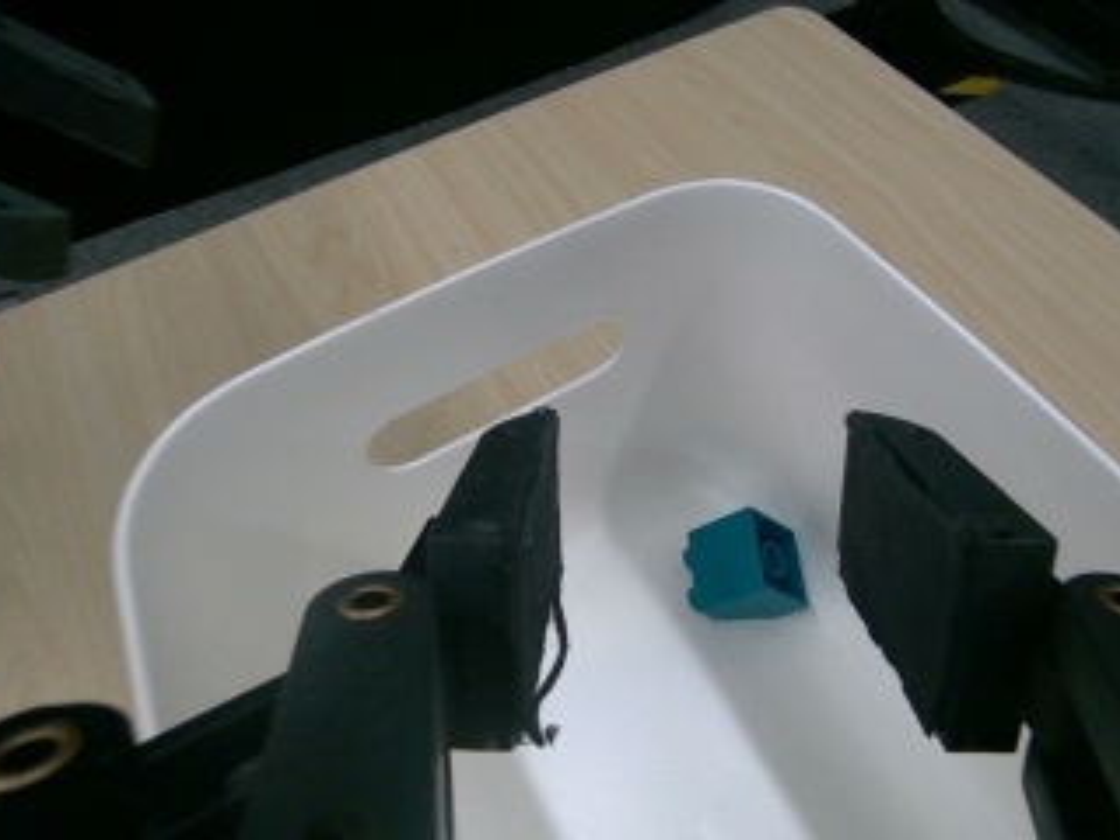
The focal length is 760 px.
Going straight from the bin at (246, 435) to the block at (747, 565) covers 16.5 cm.
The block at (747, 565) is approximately 4.1 cm in width.
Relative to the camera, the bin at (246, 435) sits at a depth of 17.9 cm.
